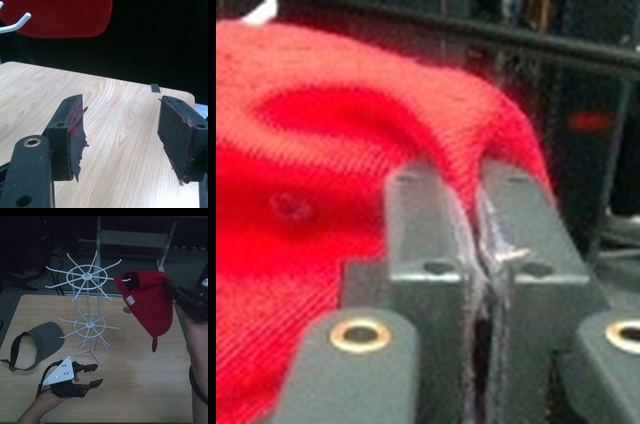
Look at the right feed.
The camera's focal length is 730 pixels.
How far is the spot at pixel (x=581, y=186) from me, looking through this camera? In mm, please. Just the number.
1921
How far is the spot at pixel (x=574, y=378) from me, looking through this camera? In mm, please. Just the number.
76
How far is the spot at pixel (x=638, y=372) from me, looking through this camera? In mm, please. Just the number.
69
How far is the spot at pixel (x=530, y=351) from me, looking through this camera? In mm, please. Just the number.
81
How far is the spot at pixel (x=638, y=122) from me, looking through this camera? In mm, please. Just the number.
2220
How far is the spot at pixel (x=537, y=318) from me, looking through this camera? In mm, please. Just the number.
80
